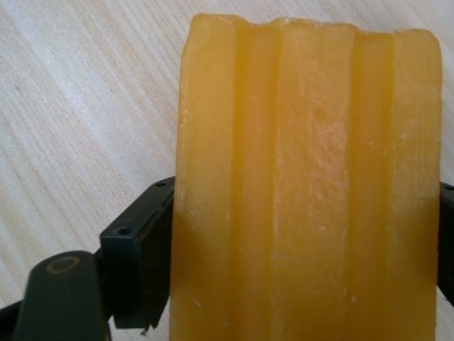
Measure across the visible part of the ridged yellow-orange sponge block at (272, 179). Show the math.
True span ≈ 6.4 cm
Edges: (177, 177), (438, 185)
Apparent span = sqrt((438 - 177)^2 + (185 - 177)^2) = 261 px
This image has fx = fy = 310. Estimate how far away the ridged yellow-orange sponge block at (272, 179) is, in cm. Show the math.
Distance = focal length * true span / apparent span = 310 * 6.4 / 261 = 7.6 cm
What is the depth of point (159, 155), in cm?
10.8
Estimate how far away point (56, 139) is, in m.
0.106
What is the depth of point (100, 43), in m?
0.106
